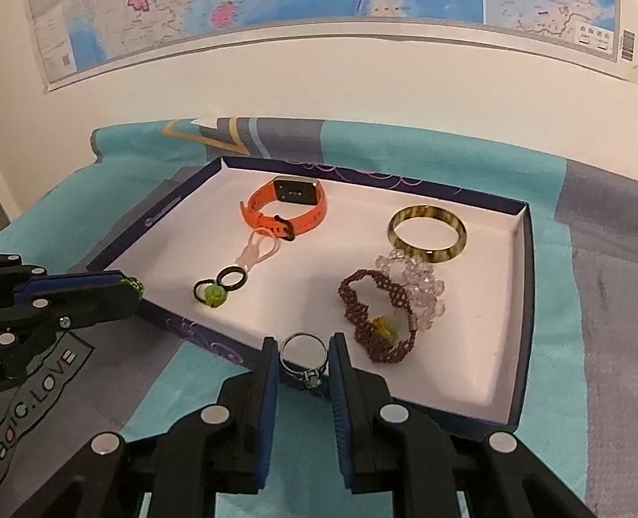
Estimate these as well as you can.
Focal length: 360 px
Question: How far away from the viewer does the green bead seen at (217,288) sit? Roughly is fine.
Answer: about 24 cm

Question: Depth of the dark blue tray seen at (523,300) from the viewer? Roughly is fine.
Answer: about 19 cm

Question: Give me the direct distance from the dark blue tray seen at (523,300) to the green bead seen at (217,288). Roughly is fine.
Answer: about 20 cm

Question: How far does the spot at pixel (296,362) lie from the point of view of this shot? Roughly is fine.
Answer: about 12 cm

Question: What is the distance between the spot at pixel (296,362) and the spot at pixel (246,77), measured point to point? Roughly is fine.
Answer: about 36 cm

